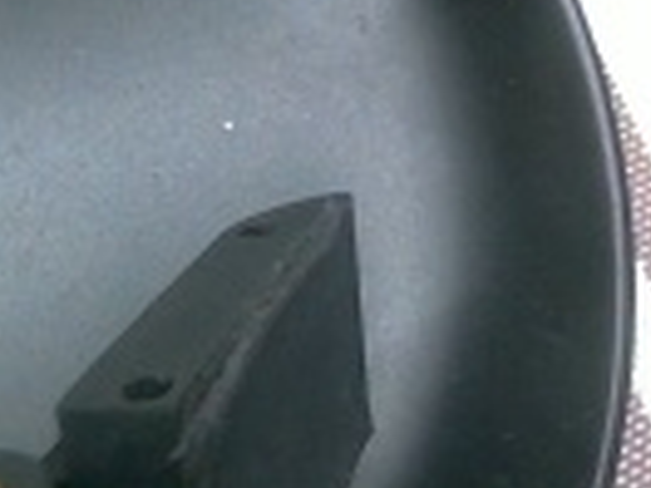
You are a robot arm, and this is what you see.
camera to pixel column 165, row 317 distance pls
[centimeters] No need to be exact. 8 centimeters
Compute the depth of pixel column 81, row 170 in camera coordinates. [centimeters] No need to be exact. 16 centimeters
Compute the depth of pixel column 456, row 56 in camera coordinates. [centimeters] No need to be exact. 16 centimeters
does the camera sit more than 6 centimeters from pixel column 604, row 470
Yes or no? Yes
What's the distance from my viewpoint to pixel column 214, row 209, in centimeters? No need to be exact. 16 centimeters
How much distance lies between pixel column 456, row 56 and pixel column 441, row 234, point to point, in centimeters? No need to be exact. 3 centimeters
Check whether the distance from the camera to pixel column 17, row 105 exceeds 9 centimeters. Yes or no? Yes
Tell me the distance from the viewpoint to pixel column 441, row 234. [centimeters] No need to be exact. 16 centimeters
